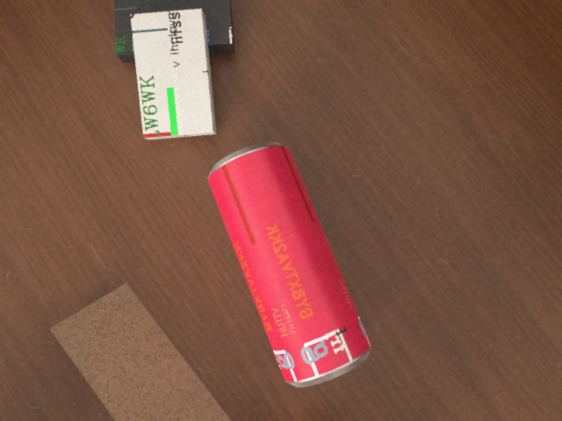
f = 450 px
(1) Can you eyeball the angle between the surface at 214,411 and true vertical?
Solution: approx. 52°
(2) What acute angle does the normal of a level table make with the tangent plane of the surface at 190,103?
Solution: approx. 77°
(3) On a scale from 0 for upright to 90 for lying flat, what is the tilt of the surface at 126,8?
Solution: approx. 90°
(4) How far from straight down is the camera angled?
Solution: approx. 9°
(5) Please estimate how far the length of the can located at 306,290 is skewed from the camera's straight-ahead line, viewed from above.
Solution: approx. 19°
